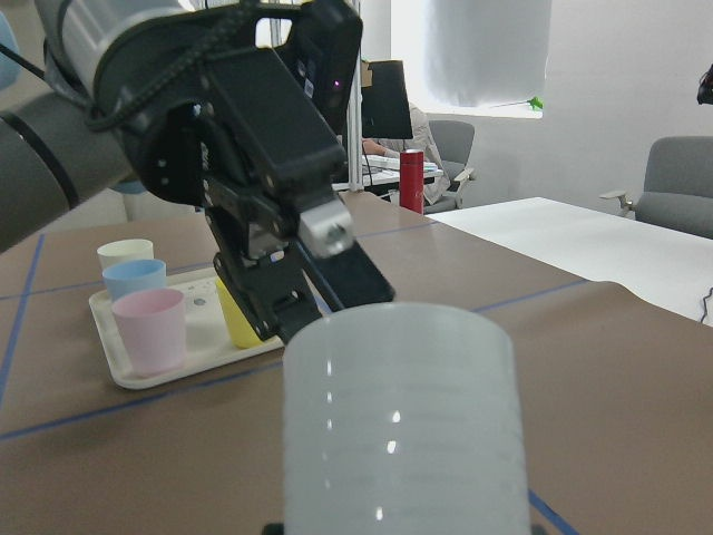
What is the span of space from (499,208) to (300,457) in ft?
5.258

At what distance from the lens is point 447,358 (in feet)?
0.472

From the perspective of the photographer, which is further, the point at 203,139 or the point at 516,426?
the point at 203,139

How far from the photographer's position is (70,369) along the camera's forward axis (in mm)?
600

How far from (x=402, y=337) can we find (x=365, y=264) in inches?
3.40

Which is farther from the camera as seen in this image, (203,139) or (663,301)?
(663,301)

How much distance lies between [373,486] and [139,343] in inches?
18.89

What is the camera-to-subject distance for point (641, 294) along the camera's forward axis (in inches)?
39.39

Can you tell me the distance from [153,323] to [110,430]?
0.111m

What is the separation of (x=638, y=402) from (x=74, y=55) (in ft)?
1.805

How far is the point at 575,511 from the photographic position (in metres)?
0.386

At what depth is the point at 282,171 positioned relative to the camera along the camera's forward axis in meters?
0.206

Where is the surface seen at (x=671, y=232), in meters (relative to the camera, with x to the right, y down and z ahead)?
(0.838, -0.089, 1.375)

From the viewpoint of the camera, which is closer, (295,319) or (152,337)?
(295,319)

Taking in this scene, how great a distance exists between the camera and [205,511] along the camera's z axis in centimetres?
39.8

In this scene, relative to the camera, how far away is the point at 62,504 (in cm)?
40.6

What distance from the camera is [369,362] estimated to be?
5.61 inches

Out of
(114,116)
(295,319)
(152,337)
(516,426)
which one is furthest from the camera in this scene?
(152,337)

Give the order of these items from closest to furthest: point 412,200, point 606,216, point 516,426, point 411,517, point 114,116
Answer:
point 411,517, point 516,426, point 114,116, point 412,200, point 606,216

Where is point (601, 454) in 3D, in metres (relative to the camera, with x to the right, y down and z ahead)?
(0.209, 0.162, 0.443)

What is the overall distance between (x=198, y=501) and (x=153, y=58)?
32.8cm

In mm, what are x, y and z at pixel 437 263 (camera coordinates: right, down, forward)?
(139, -4, 899)

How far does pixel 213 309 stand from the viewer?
2.454 ft
